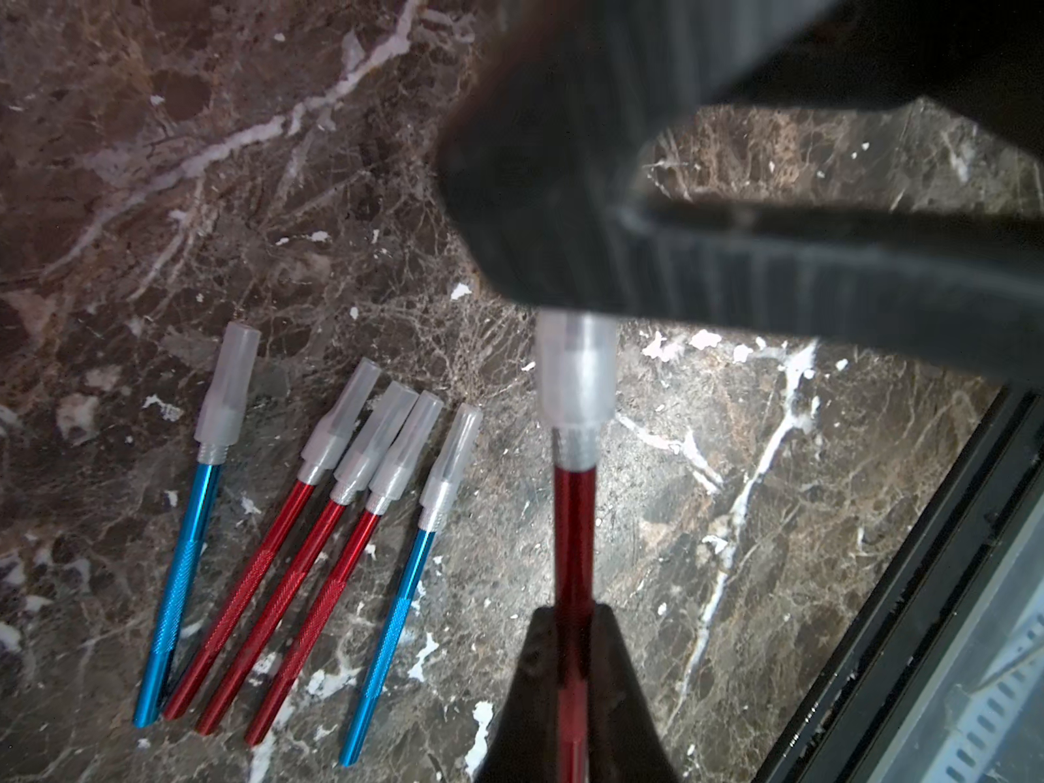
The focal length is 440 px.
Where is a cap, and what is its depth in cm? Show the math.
Pixel: (325, 444)
Edge pixels: (305, 483), (373, 362)
Span in the image = sqrt((373 - 305)**2 + (483 - 362)**2) = 139 px
True span ~ 4.9 cm
Depth = focal length * true span / span in the image = 440 * 4.9 / 139 = 15.5 cm
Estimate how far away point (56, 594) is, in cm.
15.6
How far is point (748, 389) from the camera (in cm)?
21.2
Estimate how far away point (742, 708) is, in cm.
22.4
